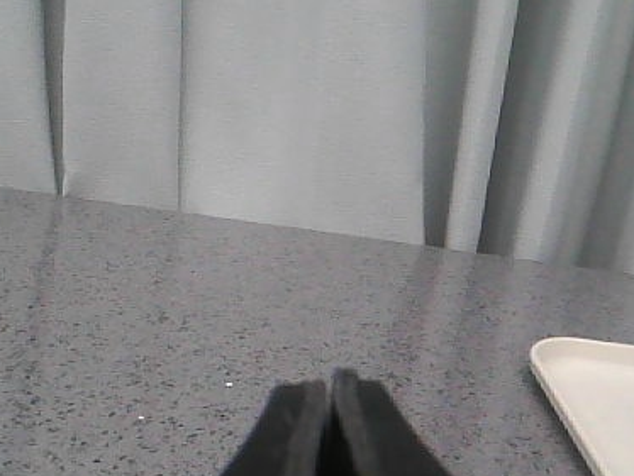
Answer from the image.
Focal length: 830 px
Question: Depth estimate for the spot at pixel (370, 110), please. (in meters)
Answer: 0.614 m

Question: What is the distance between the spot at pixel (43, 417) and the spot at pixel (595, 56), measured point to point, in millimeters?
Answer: 480 mm

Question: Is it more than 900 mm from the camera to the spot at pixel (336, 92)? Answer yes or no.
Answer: No

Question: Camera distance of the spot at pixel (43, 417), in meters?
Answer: 0.325 m

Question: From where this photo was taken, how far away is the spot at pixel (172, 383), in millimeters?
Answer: 368 mm

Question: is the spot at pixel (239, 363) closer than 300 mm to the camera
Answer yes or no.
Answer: No

